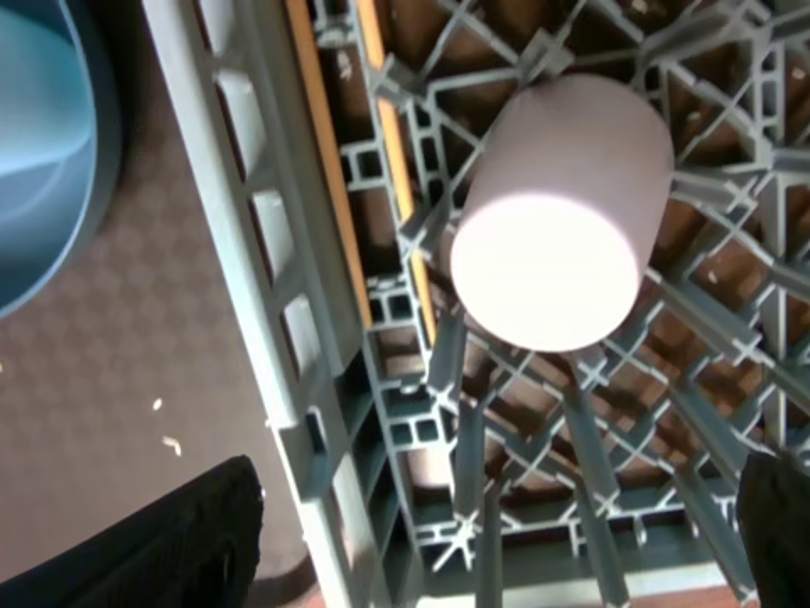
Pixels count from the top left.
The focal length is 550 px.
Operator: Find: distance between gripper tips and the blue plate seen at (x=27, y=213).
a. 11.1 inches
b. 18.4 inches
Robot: a. 11.1 inches
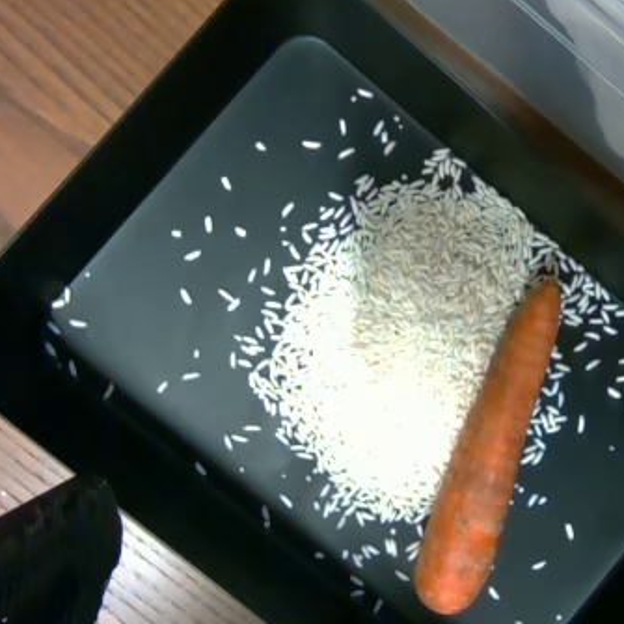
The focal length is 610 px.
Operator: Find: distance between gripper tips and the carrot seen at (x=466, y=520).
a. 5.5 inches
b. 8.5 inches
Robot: a. 5.5 inches
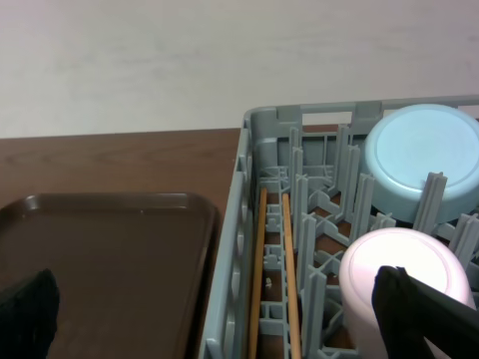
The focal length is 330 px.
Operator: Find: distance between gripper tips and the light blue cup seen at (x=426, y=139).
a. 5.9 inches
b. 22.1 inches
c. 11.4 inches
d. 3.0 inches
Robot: c. 11.4 inches
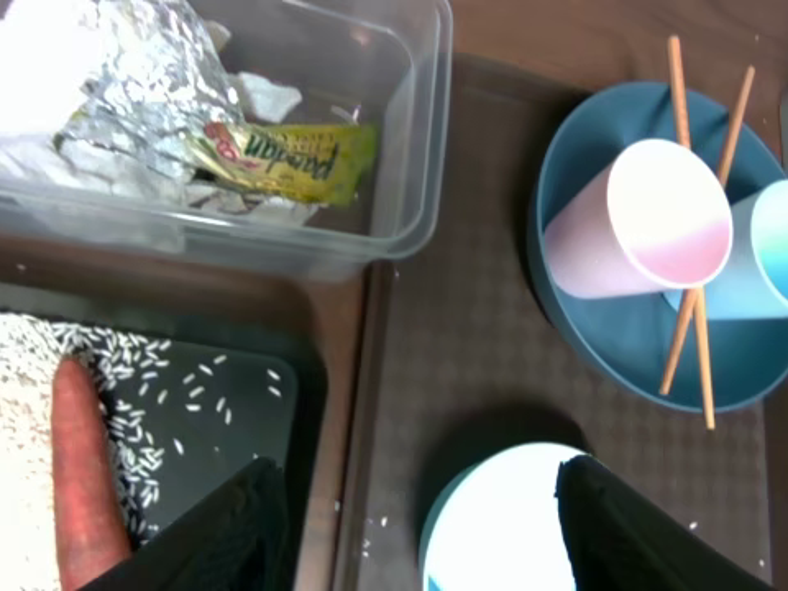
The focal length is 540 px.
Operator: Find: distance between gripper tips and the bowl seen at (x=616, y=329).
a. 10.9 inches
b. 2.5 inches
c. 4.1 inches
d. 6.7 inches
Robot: a. 10.9 inches
